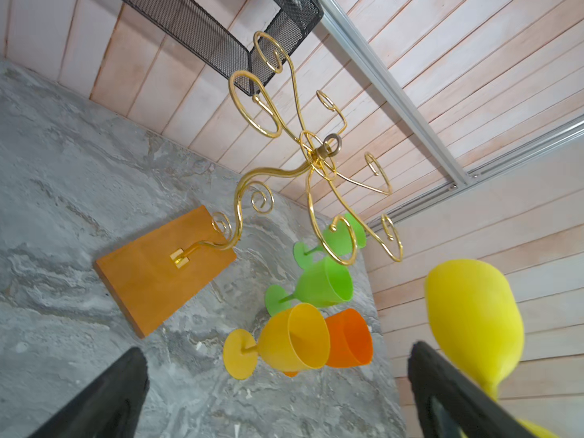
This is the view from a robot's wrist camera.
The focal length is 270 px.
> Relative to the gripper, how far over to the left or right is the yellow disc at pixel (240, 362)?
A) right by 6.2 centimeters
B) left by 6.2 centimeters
B) left by 6.2 centimeters
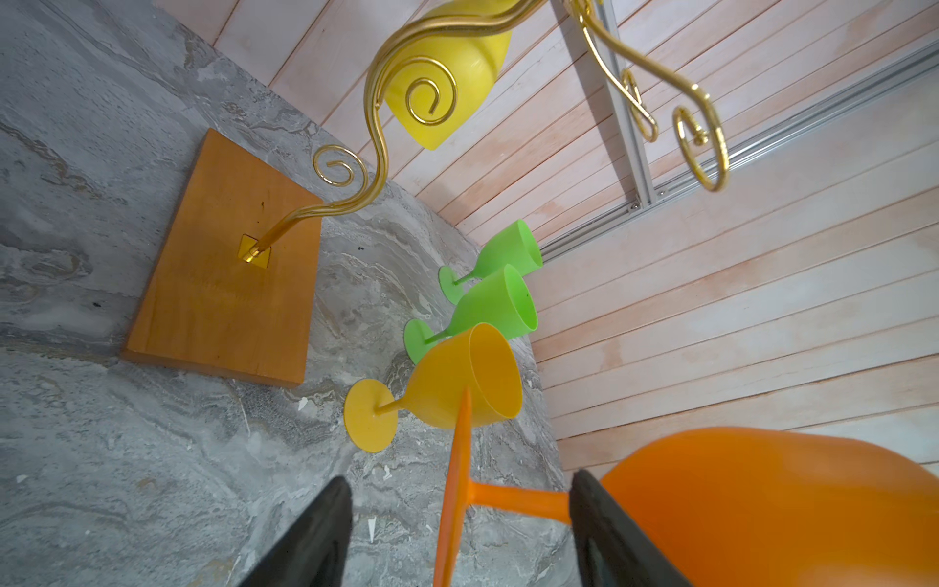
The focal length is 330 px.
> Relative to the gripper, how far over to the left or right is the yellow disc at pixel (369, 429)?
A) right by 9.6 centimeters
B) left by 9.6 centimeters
B) left by 9.6 centimeters
